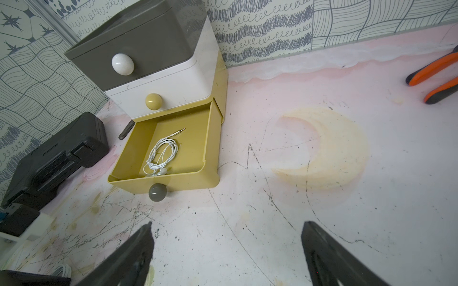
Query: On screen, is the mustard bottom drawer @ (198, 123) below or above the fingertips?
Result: Above.
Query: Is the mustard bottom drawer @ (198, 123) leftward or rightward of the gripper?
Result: Left.
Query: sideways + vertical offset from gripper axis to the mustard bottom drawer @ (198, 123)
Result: Left 7.0cm / down 4.9cm.
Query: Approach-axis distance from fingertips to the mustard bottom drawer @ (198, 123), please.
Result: ~29.1cm.
